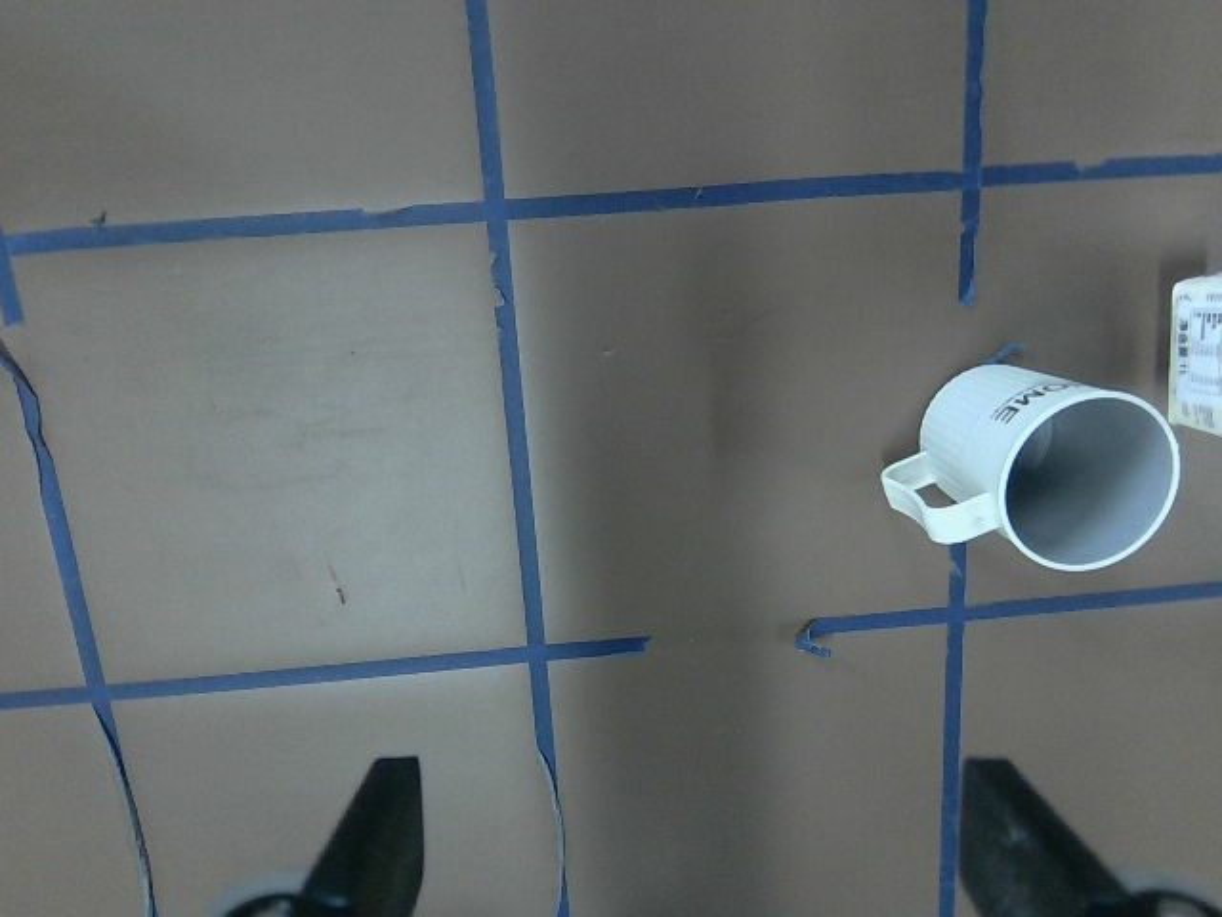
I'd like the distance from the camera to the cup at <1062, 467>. About 456 millimeters.
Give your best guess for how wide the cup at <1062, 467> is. About 82 millimeters.
